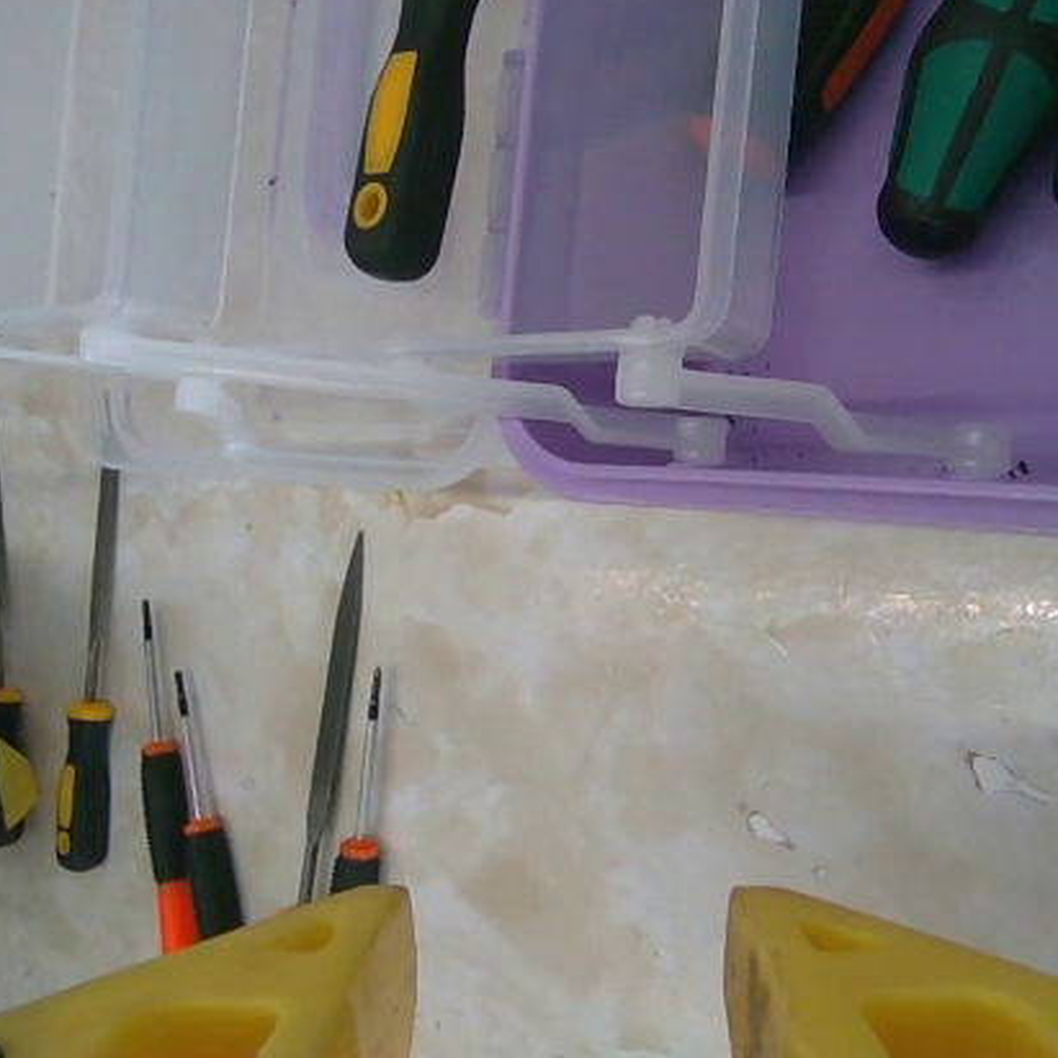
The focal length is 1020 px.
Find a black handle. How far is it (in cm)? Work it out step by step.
Pixel: (418, 106)
Edge pixels: (373, 95), (464, 114)
Apparent span = √((464 − 373)² + (114 − 95)²) = 93 px
Physical span ≈ 1.6 cm
Distance = focal length × physical span / apparent span = 1020 × 1.6 / 93 = 17.5 cm
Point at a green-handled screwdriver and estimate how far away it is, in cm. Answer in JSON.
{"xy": [1002, 47], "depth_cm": 17.6}
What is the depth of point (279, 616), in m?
0.323
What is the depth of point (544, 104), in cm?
18.3
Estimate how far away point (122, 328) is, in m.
0.159
